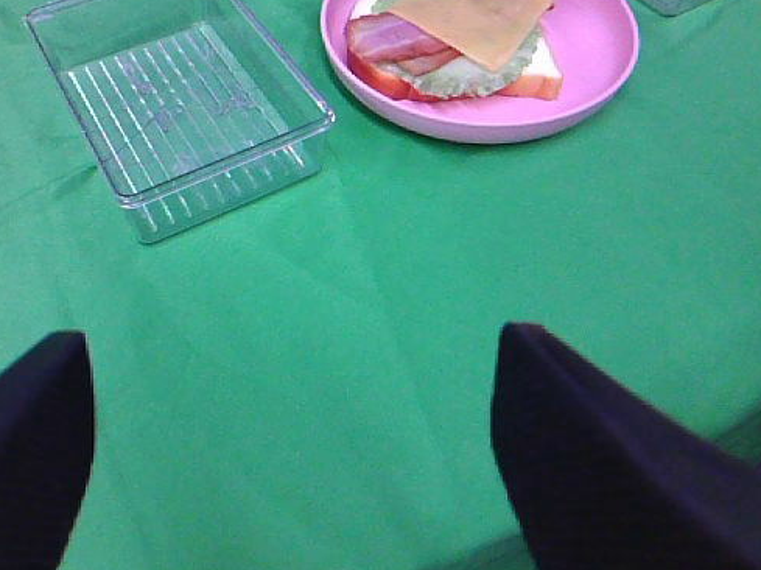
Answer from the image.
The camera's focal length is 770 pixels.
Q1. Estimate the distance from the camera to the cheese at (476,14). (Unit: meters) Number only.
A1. 0.515

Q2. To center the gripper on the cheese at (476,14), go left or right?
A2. right

